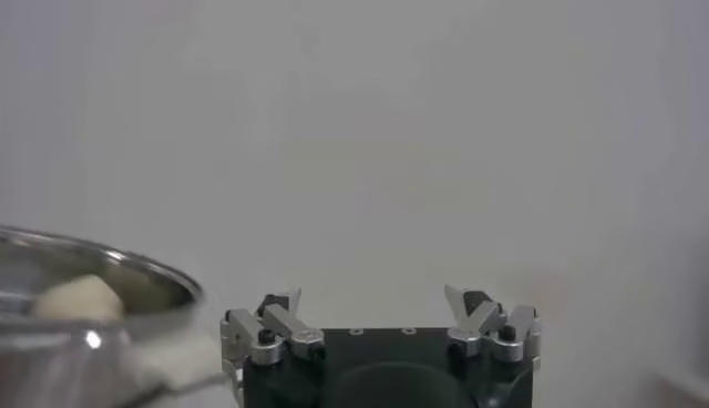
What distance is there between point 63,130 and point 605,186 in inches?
40.90

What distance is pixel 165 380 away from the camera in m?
0.250

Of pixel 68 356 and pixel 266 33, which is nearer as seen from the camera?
pixel 68 356

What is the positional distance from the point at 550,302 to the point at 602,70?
0.407 m

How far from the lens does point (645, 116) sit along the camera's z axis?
60.4cm

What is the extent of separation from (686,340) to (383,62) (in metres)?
0.669

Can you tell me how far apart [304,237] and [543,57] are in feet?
1.758

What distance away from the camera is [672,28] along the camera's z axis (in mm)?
615

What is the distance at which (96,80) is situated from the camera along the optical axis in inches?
29.58

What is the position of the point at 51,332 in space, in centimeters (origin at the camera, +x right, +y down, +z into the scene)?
(-18.2, 7.2, 21.4)

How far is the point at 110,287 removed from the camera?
1.412 feet

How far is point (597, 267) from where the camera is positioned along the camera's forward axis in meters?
0.584

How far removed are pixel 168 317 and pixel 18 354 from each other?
0.290ft

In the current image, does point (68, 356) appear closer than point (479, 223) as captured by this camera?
Yes

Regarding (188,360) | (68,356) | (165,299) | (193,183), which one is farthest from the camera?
(193,183)

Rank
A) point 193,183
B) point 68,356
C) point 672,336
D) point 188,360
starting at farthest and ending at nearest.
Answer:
1. point 193,183
2. point 672,336
3. point 188,360
4. point 68,356

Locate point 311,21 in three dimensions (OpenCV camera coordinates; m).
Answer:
(-0.089, -0.371, 0.714)

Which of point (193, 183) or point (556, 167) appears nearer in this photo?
point (556, 167)

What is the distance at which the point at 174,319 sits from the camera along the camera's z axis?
284mm

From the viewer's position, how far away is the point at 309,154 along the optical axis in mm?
685

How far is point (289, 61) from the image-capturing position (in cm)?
71.0

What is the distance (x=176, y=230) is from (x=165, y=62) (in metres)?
0.342

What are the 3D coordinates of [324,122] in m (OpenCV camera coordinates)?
(-0.063, -0.166, 0.688)
